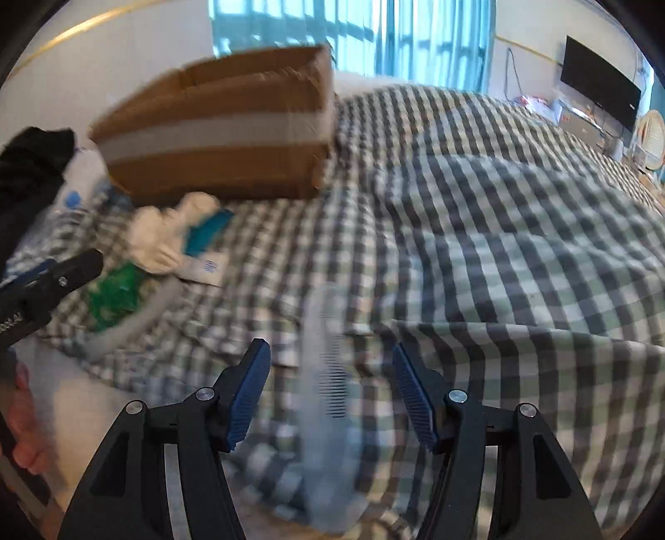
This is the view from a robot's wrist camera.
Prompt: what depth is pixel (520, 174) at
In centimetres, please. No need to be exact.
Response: 15 cm from the camera.

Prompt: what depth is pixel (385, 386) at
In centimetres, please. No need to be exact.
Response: 14 cm from the camera.

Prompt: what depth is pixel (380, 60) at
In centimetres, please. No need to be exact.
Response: 155 cm from the camera.

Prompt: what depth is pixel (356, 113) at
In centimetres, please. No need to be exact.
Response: 34 cm from the camera.

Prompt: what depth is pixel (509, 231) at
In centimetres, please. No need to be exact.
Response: 15 cm from the camera.

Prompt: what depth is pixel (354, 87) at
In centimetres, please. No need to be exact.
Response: 39 cm from the camera.

